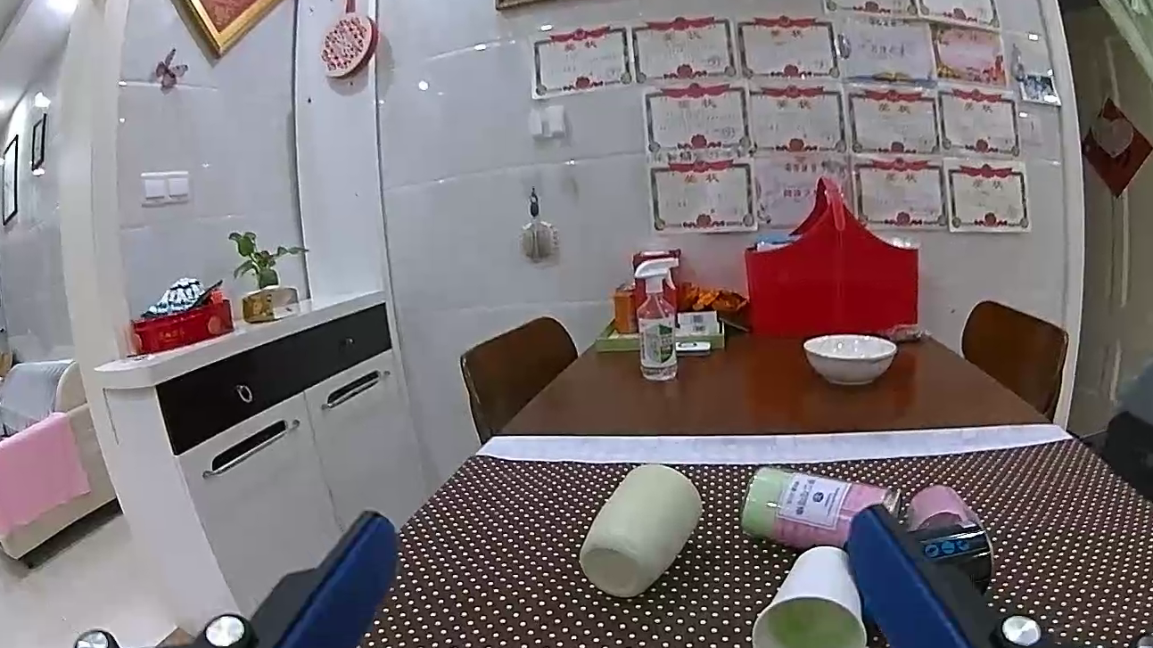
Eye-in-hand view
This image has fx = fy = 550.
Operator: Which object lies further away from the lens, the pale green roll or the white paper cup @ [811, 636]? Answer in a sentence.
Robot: The pale green roll is farther.
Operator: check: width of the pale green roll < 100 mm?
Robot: yes
